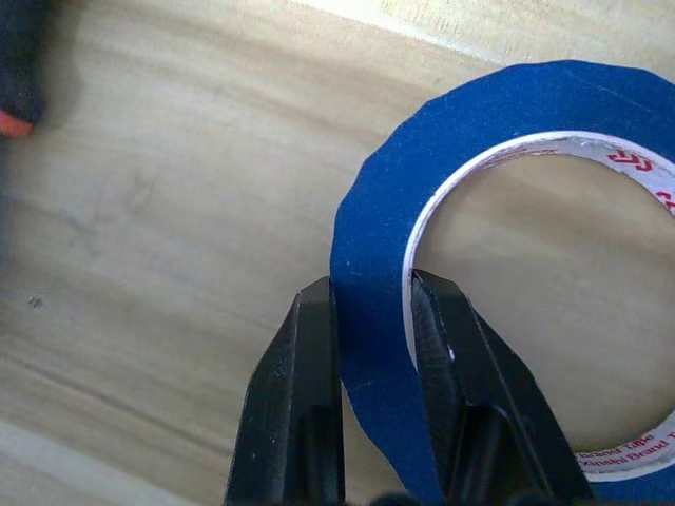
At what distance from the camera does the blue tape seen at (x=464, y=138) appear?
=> 9.6 cm
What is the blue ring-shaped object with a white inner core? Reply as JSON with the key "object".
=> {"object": "roll of tape"}
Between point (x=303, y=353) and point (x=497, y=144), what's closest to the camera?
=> point (x=303, y=353)
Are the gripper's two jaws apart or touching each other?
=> The two jaws are apart, with part of the ring between them.
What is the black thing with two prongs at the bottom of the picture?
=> Gripper jaws
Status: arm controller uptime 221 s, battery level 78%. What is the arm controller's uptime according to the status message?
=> The arm controller's uptime is 221 s.
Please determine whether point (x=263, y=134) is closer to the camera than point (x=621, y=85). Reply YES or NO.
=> NO
